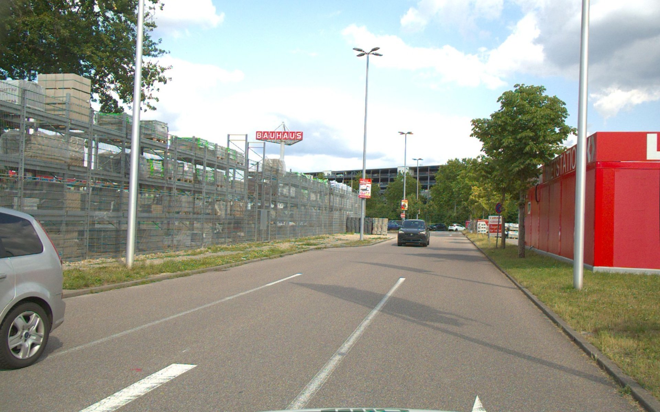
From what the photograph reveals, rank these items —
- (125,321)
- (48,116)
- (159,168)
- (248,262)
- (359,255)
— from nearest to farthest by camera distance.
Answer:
(125,321)
(48,116)
(248,262)
(159,168)
(359,255)

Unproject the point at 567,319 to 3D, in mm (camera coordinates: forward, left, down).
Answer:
(8636, -3616, 1728)

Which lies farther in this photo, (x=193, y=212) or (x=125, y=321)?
(x=193, y=212)

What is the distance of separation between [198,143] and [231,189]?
4.56 metres

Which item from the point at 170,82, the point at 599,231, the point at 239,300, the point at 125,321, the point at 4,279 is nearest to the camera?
the point at 4,279

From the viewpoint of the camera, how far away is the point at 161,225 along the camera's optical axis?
784 inches

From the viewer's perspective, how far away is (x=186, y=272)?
14871mm

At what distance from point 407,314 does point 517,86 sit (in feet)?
50.3

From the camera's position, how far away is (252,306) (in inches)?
381

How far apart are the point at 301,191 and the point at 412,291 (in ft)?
87.2

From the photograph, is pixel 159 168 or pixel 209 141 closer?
pixel 159 168

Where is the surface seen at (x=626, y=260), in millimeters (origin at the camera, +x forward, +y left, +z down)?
(14643, -7666, 1444)

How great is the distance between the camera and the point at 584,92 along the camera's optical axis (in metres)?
11.8

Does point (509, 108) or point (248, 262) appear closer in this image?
point (248, 262)

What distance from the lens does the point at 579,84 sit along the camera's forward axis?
11.9 meters

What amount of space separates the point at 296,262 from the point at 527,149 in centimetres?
954

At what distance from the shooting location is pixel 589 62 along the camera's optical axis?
11.9 m

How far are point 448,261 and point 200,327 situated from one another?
50.5 ft

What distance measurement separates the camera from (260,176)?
97.8 feet

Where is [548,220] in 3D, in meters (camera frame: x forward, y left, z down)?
(22.08, -8.48, 0.69)

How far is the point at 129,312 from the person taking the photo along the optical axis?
895 centimetres

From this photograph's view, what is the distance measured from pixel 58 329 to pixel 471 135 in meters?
18.9

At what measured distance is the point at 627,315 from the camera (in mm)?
8769
